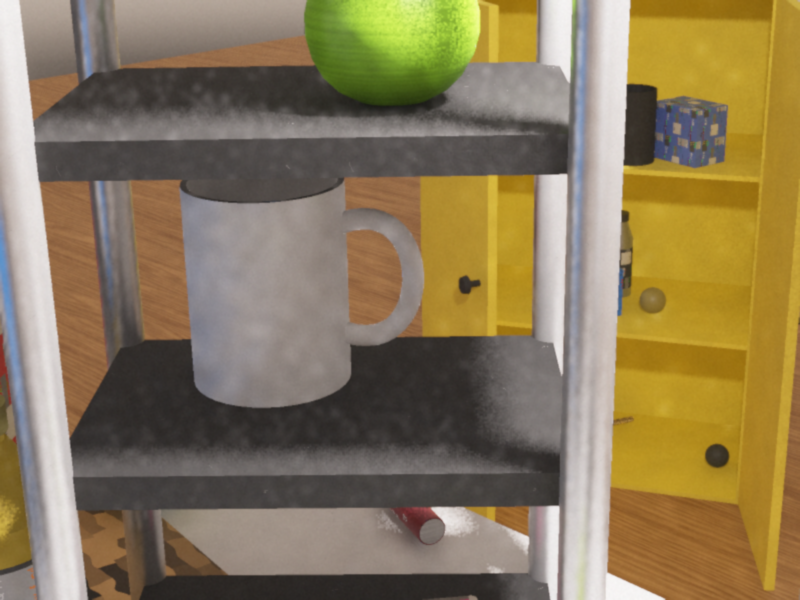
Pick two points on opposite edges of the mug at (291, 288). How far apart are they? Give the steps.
Physical span: about 10.8 cm
Endpoints: (188, 296), (423, 278)
Span in the image = sqrt((423 - 188)^2 + (296 - 278)^2) = 236 px
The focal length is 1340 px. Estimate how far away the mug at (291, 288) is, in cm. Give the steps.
Distance = focal length * physical span / span in the image = 1340 * 10.8 / 236 = 61.3 cm
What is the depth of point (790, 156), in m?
1.736
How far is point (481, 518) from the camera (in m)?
0.828
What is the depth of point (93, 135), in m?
0.511
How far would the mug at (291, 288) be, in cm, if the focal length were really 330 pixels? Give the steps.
Distance = focal length * physical span / span in the image = 330 * 10.8 / 236 = 15.1 cm
